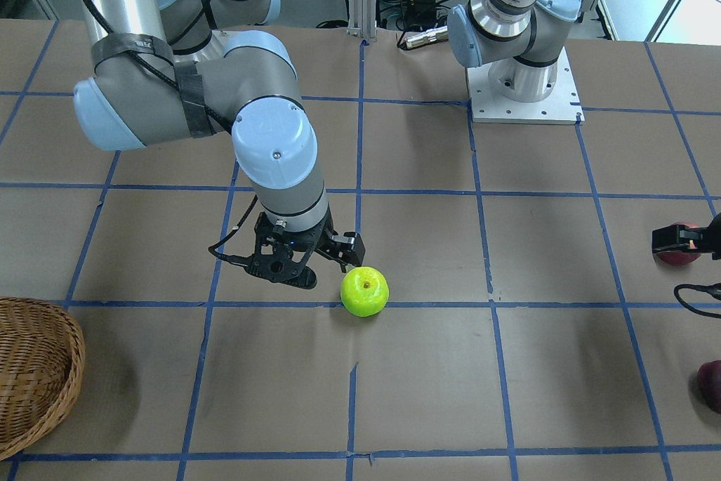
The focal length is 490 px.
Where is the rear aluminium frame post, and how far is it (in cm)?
(361, 23), 116.0 cm
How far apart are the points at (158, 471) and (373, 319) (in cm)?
38.7
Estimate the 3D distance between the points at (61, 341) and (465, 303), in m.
0.657
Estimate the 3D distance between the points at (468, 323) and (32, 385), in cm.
69.0
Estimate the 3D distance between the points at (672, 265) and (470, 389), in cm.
45.6
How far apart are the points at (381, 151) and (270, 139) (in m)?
0.573
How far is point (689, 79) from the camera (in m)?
1.175
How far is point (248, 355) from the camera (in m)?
0.803
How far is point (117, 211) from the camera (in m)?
0.924
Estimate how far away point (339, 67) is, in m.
1.144
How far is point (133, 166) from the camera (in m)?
0.981
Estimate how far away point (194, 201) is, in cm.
94.3
